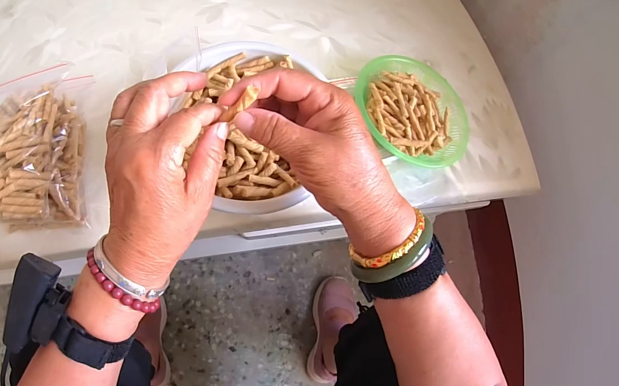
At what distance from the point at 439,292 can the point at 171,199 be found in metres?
0.197

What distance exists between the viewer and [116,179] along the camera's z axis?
17.7 centimetres

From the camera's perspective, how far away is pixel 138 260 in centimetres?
18.6

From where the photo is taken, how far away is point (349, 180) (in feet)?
0.688

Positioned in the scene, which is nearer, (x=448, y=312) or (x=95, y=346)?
(x=95, y=346)

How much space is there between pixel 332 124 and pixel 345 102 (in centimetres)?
1.8

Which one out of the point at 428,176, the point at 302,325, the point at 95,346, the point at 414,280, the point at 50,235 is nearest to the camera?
the point at 95,346

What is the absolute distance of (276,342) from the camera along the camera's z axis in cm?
74.2

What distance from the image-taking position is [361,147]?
0.692ft

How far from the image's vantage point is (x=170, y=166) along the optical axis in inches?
7.03

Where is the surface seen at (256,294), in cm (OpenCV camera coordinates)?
(-12.1, 23.4, 76.2)

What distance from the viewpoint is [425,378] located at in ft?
0.795

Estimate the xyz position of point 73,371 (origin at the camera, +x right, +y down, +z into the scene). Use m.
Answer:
(-0.161, 0.121, 0.172)

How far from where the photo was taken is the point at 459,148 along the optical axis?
42.2 cm

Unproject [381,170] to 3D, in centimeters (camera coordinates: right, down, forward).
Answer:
(4.8, -1.5, 22.1)

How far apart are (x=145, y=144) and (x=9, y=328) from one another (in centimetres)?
16.9

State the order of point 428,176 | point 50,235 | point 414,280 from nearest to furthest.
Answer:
point 414,280, point 50,235, point 428,176

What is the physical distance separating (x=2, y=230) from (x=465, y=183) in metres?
0.611

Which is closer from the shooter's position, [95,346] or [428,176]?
[95,346]

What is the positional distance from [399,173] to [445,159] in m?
0.064

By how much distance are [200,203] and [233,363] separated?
64.0cm

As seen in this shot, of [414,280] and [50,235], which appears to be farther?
[50,235]

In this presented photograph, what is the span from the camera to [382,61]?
1.429ft
